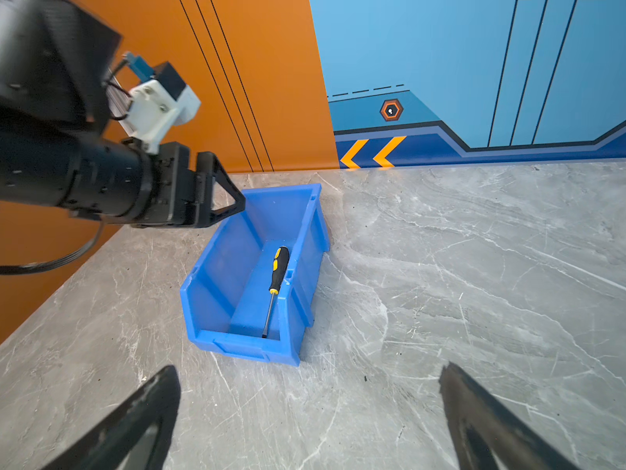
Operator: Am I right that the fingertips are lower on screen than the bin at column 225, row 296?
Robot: yes
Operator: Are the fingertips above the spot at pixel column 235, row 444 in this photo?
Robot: yes
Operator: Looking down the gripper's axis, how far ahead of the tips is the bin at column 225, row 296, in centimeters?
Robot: 26.3 centimeters
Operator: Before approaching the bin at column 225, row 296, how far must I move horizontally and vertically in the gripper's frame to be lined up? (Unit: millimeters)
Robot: 129 millimeters to the left and 189 millimeters down
